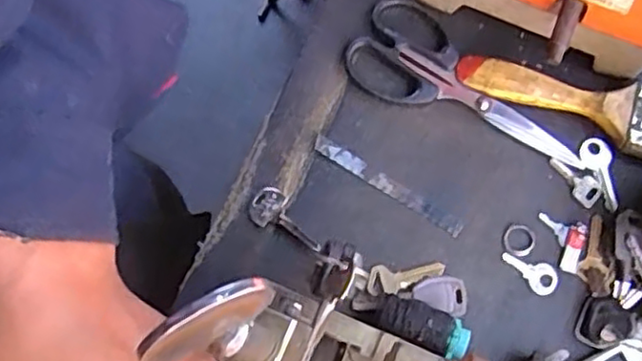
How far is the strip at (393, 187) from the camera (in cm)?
43.8
